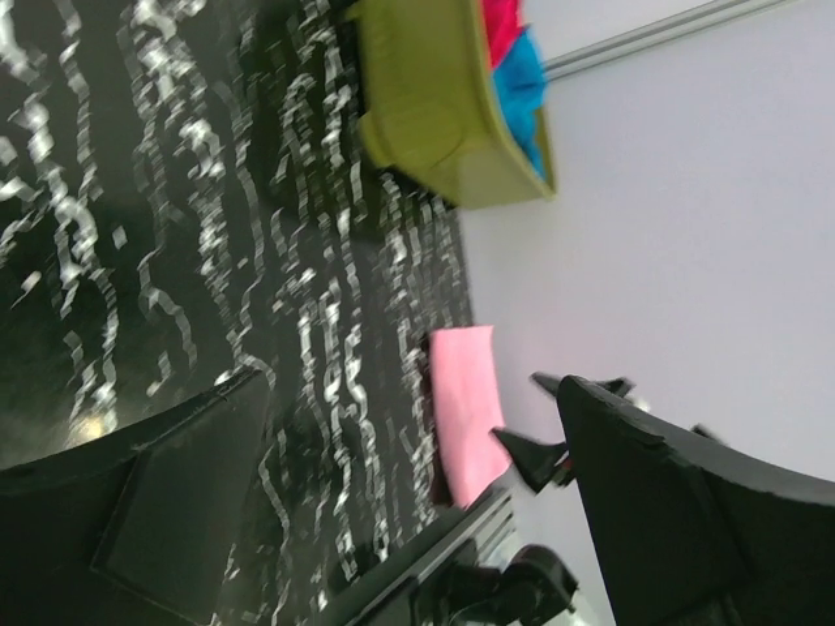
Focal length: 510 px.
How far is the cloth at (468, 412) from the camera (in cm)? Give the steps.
Physical size: about 24.0 cm
Edge pixels: (457, 329), (479, 494)
Size in the image = sqrt((479 - 457)^2 + (494 - 329)^2) = 166 px
Depth = focal length * physical size / size in the image = 510 * 24.0 / 166 = 73.7 cm
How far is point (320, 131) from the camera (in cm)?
53.6
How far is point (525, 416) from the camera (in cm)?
90.8
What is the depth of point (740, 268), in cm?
77.4
